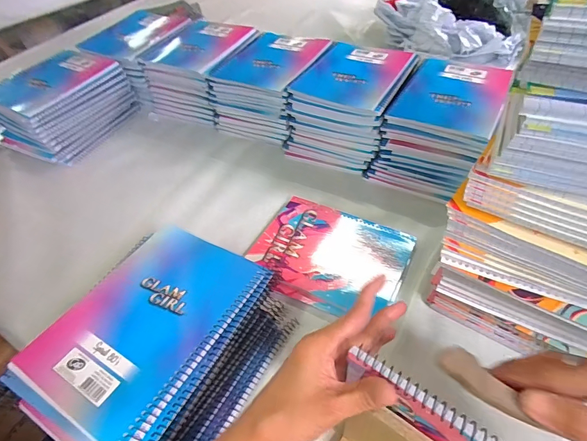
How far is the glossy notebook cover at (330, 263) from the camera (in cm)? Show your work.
Edges: (257, 237), (400, 284)
Physical span ≈ 20.6 cm
Apparent span = sqrt((400 - 257)^2 + (284 - 237)^2) = 151 px
Focal length ≈ 380 px
Distance = focal length * physical span / apparent span = 380 * 20.6 / 151 = 51.8 cm
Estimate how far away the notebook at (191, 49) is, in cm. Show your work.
Edges: (140, 60), (257, 32)
Physical span ≈ 23.9 cm
Apparent span = sqrt((257 - 140)^2 + (60 - 32)^2) = 120 px
Distance = focal length * physical span / apparent span = 380 * 23.9 / 120 = 75.7 cm
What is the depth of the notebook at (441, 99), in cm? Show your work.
Edges: (405, 84), (501, 109)
Physical span ≈ 15.1 cm
Apparent span = sqrt((501 - 405)^2 + (109 - 84)^2) = 99 px
Distance = focal length * physical span / apparent span = 380 * 15.1 / 99 = 58.0 cm
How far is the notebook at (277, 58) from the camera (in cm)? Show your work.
Edges: (210, 84), (330, 41)
Physical span ≈ 23.2 cm
Apparent span = sqrt((330 - 210)^2 + (84 - 41)^2) = 127 px
Distance = focal length * physical span / apparent span = 380 * 23.2 / 127 = 69.4 cm
